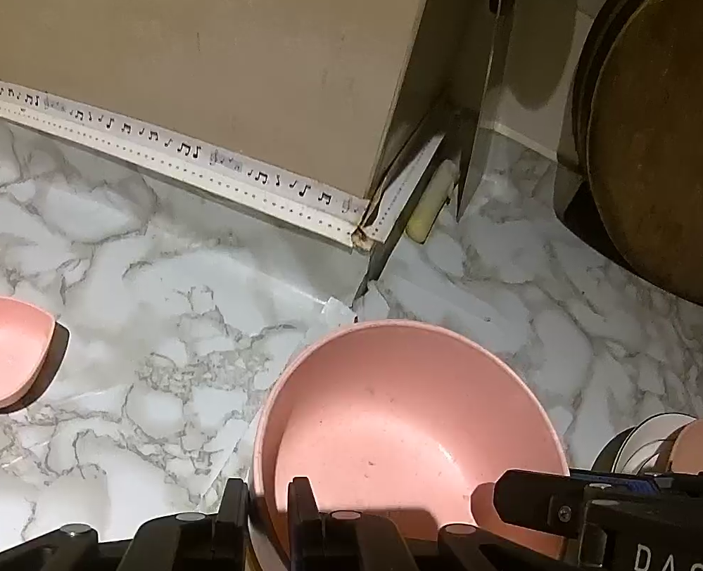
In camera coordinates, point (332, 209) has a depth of 32.2 centimetres.
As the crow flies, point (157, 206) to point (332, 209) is 12.9 centimetres.
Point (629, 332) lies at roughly 42.5 centimetres from the camera.
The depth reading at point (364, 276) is 32.9 centimetres.
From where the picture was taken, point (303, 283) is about 34.9 centimetres away.
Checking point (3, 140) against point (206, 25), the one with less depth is point (206, 25).
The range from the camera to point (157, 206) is 35.5 centimetres.
